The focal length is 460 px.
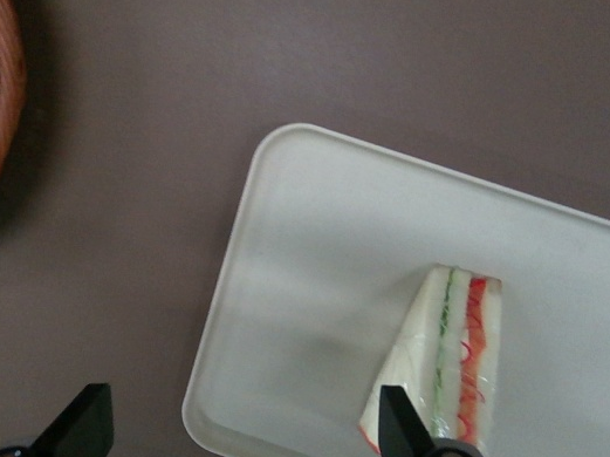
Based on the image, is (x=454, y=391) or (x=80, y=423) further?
(x=454, y=391)

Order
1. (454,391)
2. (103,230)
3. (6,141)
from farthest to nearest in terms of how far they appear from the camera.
(103,230), (6,141), (454,391)

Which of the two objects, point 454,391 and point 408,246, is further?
point 408,246

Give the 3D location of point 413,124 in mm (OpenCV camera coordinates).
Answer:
(72, -69, 309)

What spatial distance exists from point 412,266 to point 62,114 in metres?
0.275

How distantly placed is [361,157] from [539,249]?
0.136 metres

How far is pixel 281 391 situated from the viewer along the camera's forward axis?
34.9cm

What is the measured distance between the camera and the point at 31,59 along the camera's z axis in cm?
31.7

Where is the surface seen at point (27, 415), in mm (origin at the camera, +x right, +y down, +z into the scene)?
(-240, 162, 374)

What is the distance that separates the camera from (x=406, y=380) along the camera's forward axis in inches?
10.66

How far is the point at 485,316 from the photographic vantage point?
0.947 ft

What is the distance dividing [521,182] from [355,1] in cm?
16.1

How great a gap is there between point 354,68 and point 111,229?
8.28 inches

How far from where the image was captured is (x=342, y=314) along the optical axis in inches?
13.17

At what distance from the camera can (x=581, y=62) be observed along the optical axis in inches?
11.59

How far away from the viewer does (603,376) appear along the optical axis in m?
0.327

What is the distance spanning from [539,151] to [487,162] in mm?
33

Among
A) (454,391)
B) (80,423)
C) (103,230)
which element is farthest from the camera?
(103,230)

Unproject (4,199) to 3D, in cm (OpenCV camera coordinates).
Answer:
(-23.2, -2.2, 33.9)

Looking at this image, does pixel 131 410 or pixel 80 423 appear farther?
pixel 131 410

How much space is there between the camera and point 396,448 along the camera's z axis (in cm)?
12.3

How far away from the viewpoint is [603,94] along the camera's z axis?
297 millimetres

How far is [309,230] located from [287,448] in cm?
17.9
